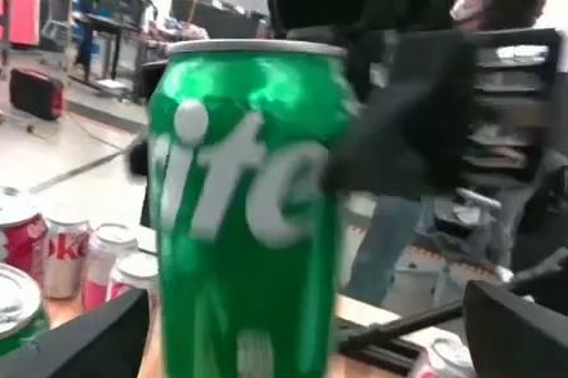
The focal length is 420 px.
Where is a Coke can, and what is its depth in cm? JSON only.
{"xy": [111, 244], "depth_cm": 52.8}
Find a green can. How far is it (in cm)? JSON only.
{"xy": [252, 109], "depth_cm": 11.0}
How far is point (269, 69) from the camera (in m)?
0.113
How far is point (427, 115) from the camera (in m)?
0.148
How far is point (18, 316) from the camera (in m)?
0.166
